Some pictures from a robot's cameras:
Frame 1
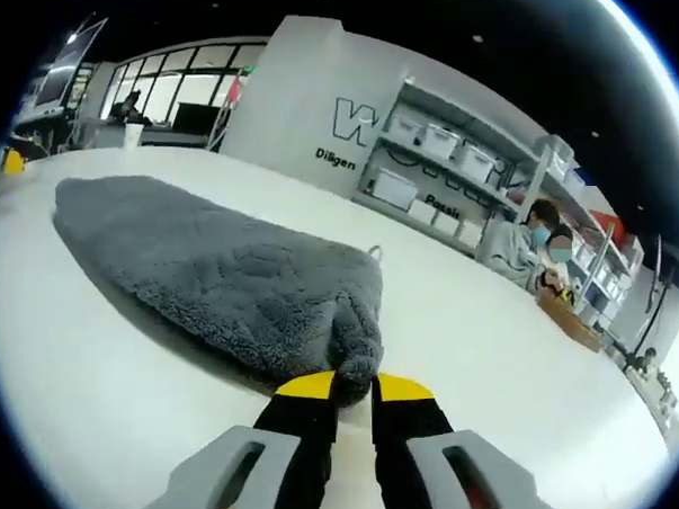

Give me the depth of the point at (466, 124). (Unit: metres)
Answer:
The camera is 1.848m from the point at (466, 124).
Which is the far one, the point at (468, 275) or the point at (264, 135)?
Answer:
The point at (264, 135), I'd say.
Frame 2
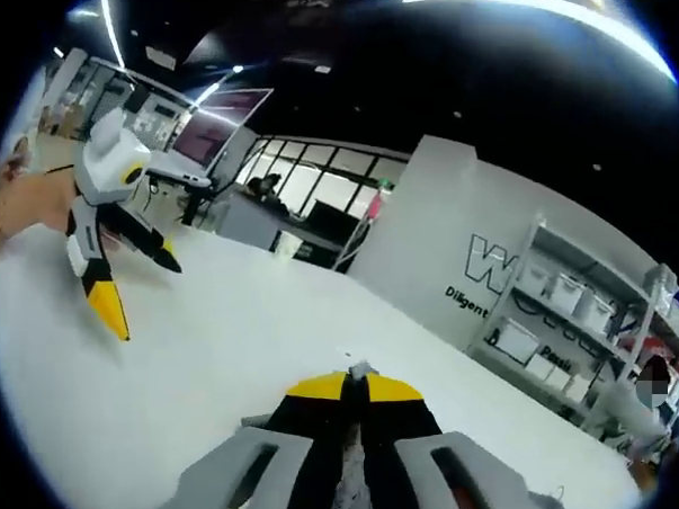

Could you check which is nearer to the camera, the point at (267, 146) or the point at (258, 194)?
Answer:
The point at (258, 194) is closer.
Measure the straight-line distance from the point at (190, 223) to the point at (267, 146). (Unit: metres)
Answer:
Estimated: 6.057m.
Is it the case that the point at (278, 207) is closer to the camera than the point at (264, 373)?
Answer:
No.
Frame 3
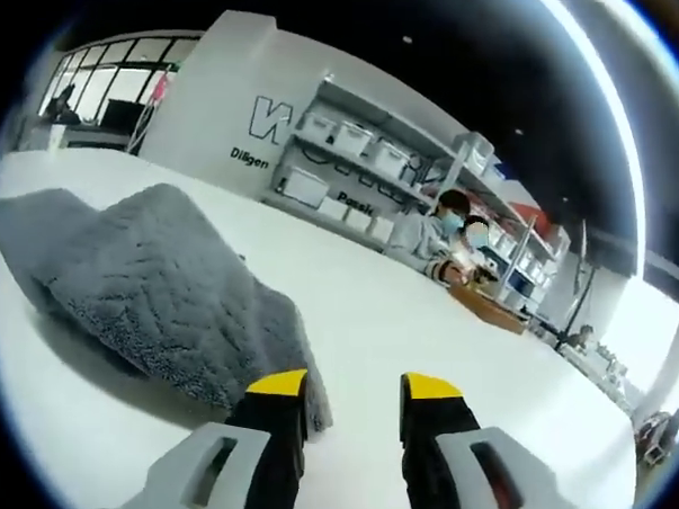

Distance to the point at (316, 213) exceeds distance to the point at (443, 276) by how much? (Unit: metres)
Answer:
By about 1.040m.
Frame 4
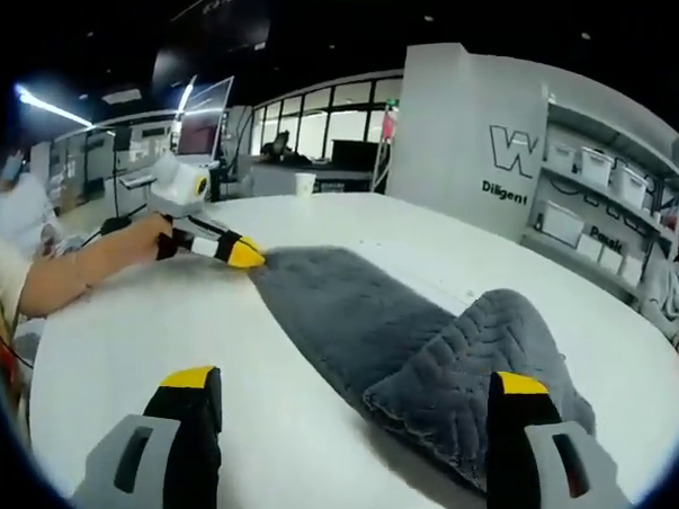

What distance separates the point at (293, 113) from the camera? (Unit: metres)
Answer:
Close to 4.709m.
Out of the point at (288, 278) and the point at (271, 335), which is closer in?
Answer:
The point at (271, 335), I think.
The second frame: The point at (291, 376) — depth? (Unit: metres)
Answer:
Roughly 0.246m from the viewpoint.
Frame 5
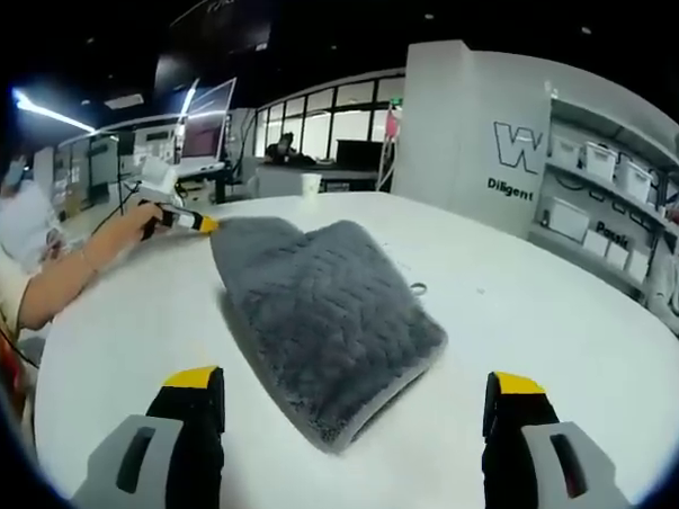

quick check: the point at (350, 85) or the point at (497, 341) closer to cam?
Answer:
the point at (497, 341)
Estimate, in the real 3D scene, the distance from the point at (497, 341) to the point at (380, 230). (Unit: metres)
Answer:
Around 0.389m, point to point.
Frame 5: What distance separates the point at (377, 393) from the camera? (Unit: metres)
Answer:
Its depth is about 0.131m.
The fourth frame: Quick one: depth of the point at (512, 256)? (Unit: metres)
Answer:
The point at (512, 256) sits about 0.572m away.
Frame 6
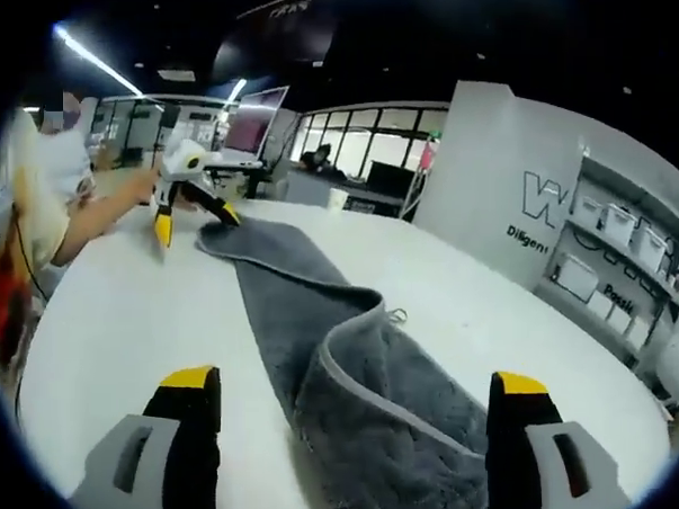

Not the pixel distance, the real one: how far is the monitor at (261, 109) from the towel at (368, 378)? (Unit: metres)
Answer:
Roughly 0.764m.
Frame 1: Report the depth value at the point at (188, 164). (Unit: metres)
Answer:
Its depth is about 0.530m.
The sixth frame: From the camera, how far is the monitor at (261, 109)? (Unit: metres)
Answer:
Maybe 0.624m.
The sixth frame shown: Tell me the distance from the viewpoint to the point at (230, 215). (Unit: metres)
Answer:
Roughly 0.426m.
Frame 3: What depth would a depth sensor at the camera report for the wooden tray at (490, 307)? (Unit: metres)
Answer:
0.688m from the camera.
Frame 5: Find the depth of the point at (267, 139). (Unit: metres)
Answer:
It's 5.782m away.
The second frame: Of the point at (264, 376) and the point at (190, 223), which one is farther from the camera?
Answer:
The point at (190, 223) is the more distant one.
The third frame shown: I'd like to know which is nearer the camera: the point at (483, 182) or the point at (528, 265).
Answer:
It looks like the point at (483, 182) is nearer.
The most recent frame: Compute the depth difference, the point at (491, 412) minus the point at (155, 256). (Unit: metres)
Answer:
Something like -0.229m.
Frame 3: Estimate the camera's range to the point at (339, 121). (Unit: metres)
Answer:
About 2.280m from the camera.
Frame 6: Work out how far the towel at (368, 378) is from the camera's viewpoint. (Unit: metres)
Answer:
Looks like 0.194m.
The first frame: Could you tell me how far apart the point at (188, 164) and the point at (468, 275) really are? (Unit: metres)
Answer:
They're about 0.821m apart.
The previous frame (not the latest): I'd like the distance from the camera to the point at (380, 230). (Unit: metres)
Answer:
Close to 0.564m.
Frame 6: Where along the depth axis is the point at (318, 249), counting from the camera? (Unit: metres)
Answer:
The camera is 0.490m from the point at (318, 249).
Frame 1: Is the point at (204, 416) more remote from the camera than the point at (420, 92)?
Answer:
No.
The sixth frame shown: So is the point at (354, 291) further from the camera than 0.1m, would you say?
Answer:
Yes.
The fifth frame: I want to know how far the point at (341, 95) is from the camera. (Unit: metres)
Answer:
Close to 3.753m.
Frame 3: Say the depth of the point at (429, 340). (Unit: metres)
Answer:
Depth: 0.339m.
